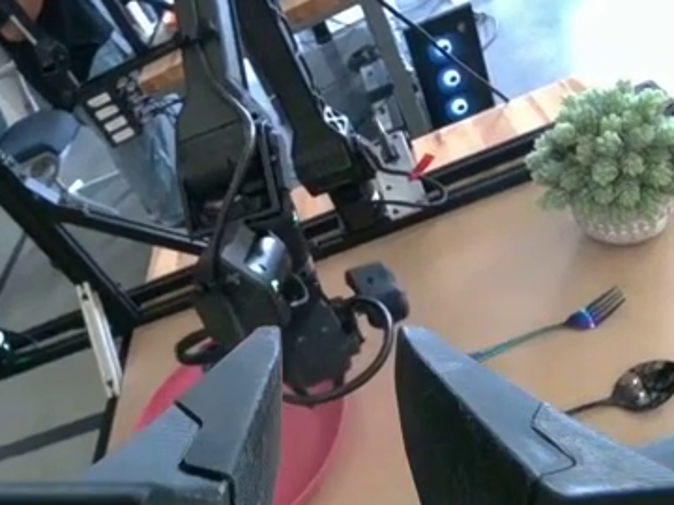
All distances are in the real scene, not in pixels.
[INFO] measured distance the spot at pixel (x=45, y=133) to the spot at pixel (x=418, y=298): 309.7 centimeters.
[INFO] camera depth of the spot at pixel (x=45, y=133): 322.1 centimeters.
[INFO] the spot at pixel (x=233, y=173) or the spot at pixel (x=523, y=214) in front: The spot at pixel (x=233, y=173).
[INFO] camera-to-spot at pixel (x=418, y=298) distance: 71.7 centimeters.
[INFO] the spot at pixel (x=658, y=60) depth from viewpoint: 253.2 centimeters.
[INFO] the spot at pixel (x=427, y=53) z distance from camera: 240.2 centimeters.
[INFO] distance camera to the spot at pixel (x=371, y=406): 62.6 centimeters.
